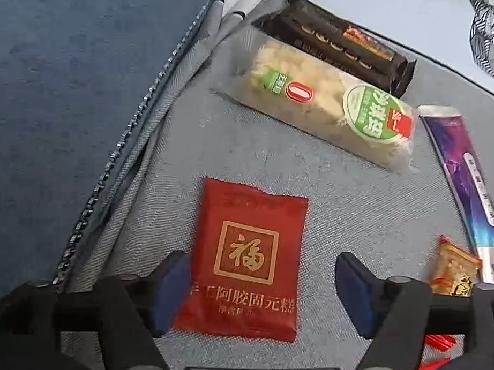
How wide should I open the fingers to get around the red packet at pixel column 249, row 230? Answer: About 0.052 m
